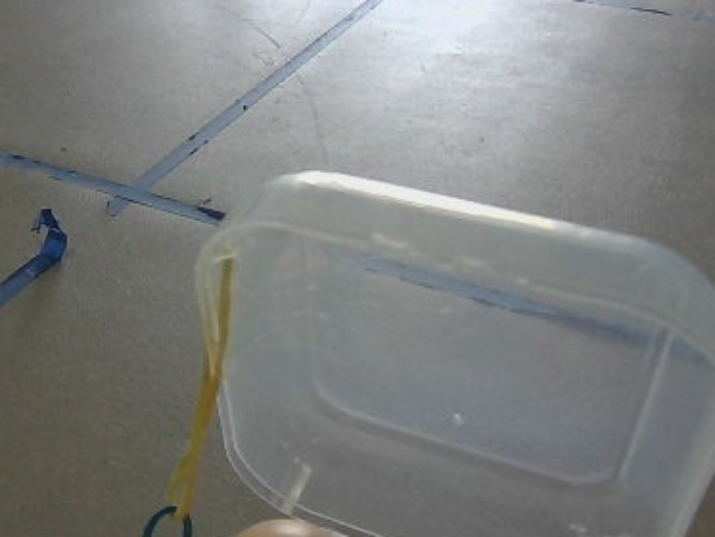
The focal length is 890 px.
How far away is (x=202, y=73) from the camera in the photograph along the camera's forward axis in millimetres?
559

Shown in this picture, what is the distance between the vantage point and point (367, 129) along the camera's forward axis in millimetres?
506

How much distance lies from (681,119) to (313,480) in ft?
1.162

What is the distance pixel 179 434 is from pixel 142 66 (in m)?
0.330

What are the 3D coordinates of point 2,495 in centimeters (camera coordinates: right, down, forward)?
(-11.4, 7.3, 28.0)

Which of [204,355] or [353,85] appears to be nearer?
[204,355]

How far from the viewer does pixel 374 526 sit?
278 millimetres

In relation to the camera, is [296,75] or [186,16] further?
[186,16]

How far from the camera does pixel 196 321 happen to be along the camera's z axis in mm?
359

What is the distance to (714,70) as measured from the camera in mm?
601

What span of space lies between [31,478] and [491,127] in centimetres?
33.0

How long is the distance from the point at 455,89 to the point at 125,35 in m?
0.233

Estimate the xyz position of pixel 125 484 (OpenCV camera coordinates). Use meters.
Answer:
(-0.076, 0.071, 0.287)

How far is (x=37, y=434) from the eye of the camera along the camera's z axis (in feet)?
0.990

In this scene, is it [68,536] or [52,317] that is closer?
[68,536]

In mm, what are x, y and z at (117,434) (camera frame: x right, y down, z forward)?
(-83, 58, 304)

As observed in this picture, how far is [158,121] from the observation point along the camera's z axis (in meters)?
0.503

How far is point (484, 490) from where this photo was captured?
0.292m

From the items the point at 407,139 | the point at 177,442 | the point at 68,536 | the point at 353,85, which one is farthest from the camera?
the point at 353,85

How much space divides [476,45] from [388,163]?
0.614 feet

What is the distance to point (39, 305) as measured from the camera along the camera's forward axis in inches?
14.19

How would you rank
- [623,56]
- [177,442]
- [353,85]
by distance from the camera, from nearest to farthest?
[177,442], [353,85], [623,56]

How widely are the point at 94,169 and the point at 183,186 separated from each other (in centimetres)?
5.1
